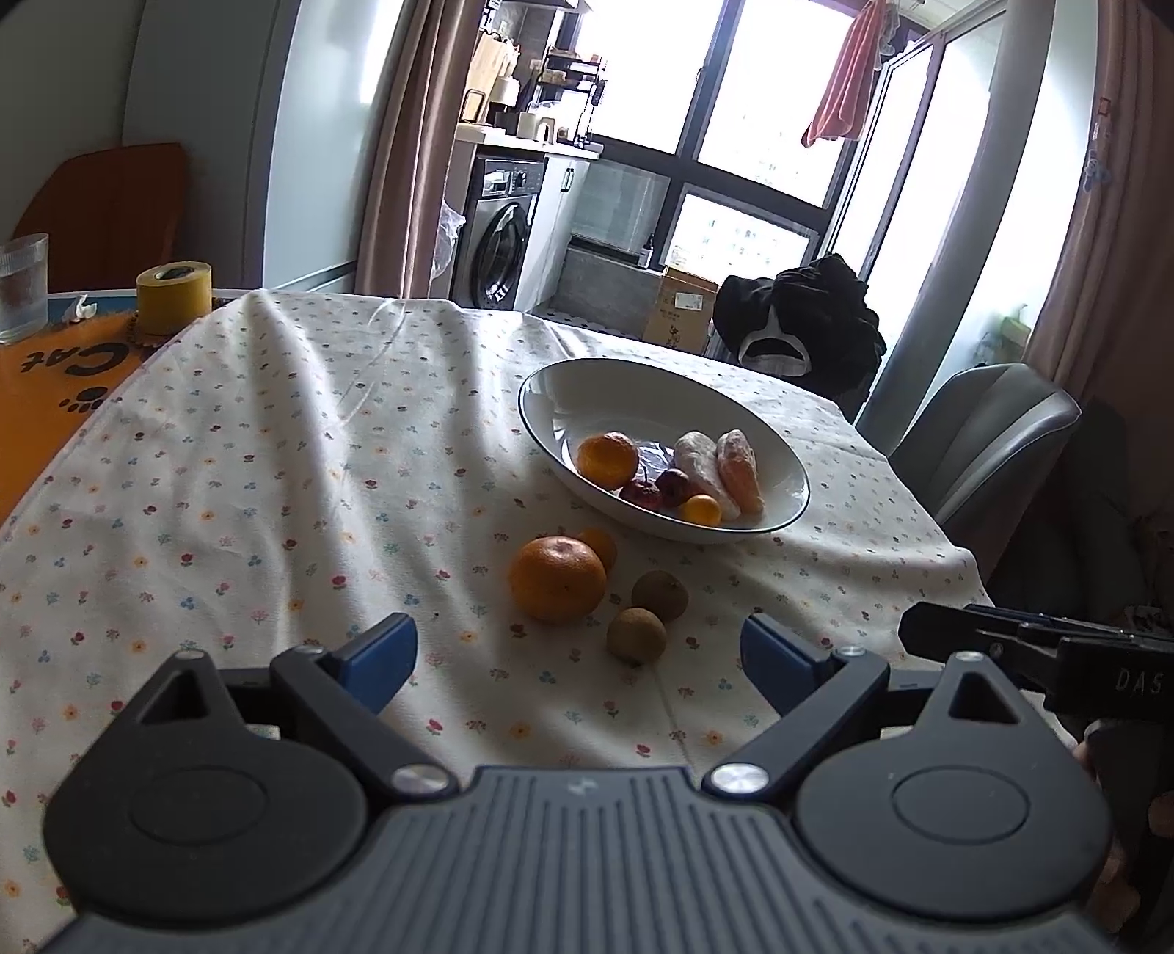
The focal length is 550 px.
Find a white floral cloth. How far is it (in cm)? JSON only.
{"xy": [312, 468], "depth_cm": 28.0}
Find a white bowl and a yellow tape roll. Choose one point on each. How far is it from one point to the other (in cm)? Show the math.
White bowl: at (569, 402), depth ~ 39.5 cm
Yellow tape roll: at (177, 289), depth ~ 36.7 cm
Gap across the image ~ 37.2 cm
Depth gap = 39.5 - 36.7 = 2.8 cm
Total distance = sqrt(gap across the image**2 + depth gap**2) = sqrt(37.2**2 + 2.8**2) = 37.3 cm
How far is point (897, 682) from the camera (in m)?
0.083
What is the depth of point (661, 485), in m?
0.341
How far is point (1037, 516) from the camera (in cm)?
102.2
